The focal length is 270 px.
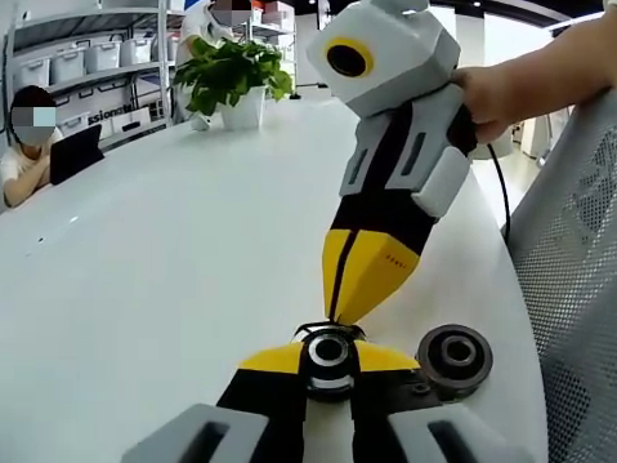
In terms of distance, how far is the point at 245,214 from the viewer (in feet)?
0.972

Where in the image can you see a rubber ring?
(320,326)

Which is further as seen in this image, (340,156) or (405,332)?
(340,156)

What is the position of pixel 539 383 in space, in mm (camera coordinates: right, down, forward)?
(129, 92, 95)

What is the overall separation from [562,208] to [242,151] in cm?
54.0

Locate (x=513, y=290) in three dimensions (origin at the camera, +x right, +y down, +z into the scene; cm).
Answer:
(15.4, 4.8, 16.2)

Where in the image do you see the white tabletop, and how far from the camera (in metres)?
(165, 280), 0.206 metres

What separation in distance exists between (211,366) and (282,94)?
782mm

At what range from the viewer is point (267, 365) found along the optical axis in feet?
0.294

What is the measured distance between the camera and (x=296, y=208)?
30.0 centimetres

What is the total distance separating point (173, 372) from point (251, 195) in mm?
243

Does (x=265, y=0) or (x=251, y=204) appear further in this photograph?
(x=265, y=0)

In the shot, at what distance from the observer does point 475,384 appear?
99 mm

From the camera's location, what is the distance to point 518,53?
129.88 inches

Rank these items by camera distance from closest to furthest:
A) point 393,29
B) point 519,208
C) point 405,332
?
1. point 393,29
2. point 405,332
3. point 519,208

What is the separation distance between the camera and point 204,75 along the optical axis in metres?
0.644

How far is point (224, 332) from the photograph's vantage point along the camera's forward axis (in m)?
0.162

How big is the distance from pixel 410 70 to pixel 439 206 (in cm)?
7.4

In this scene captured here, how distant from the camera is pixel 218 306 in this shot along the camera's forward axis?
7.14 inches
